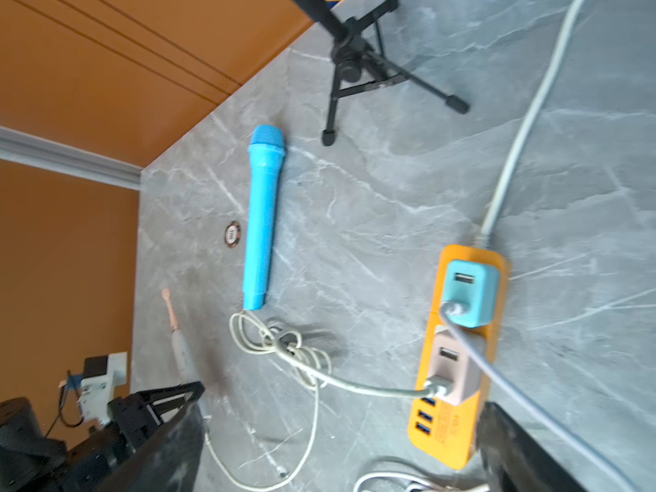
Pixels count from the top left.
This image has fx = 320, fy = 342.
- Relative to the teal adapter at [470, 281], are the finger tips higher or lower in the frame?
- The finger tips are lower in the frame.
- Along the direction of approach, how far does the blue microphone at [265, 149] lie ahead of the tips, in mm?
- Approximately 367 mm.
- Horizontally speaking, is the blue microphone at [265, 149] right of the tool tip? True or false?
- false
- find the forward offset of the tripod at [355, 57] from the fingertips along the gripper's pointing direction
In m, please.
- The tripod at [355, 57] is 0.271 m ahead.
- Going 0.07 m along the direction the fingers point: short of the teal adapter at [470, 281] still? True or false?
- true
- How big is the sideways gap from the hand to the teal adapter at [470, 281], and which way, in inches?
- 3.4 in to the right to line up with the teal adapter at [470, 281].
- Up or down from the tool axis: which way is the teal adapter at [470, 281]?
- In the gripper's own frame, pointing straight at the teal adapter at [470, 281] requires the gripper to move down.
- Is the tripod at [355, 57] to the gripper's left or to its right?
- Confirmed: right.
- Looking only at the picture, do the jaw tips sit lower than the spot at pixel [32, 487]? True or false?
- False.
